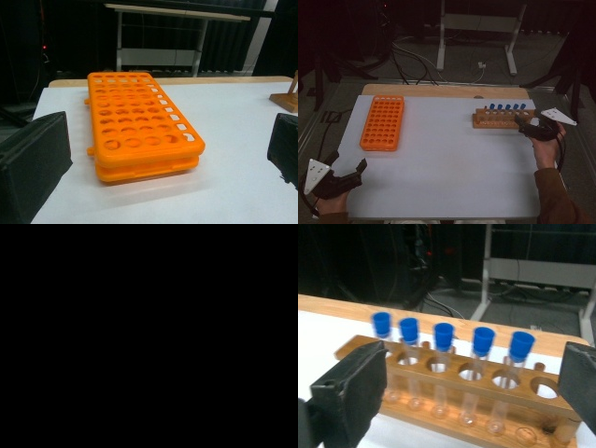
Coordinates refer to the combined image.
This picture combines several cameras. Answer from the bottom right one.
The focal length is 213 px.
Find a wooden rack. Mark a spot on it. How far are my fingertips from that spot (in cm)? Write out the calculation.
Where the fingertips would meet: pixel (467, 357), depth ≈ 11.2 cm
Wooden rack: pixel (479, 393), depth ≈ 17.1 cm
Ahead = object depth - fingertip depth = 17.1 - 11.2 = 5.9 cm
Right of the fingertips ≈ 1.4 cm
Down from the fingertips ≈ 3.4 cm
Straight-line distance = √(ahead² + right² + down²) = √(5.9² + 1.4² + 3.4²) = 7.0 cm
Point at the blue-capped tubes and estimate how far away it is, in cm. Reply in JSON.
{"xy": [444, 336], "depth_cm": 16.1}
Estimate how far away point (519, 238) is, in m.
1.578
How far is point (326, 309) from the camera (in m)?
0.511
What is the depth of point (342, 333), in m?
0.390
